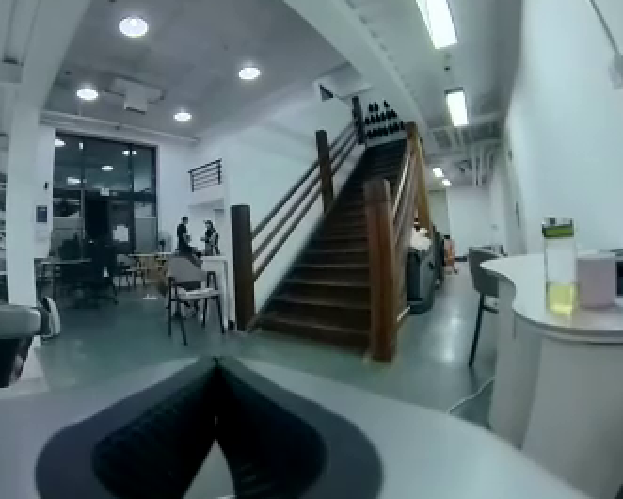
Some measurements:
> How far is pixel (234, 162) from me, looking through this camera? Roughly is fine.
Somewhere near 9 ft.
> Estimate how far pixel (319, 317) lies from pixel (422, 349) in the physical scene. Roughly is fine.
It comes to 3 ft.
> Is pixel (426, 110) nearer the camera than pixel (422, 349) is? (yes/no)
No.
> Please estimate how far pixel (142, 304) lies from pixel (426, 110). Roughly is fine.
Straight line: 17 ft.
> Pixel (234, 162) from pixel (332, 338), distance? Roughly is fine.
About 7 ft apart.
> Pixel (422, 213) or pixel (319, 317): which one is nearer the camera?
Pixel (319, 317) is nearer.
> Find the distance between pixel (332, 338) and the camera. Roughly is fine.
Close to 8 ft.
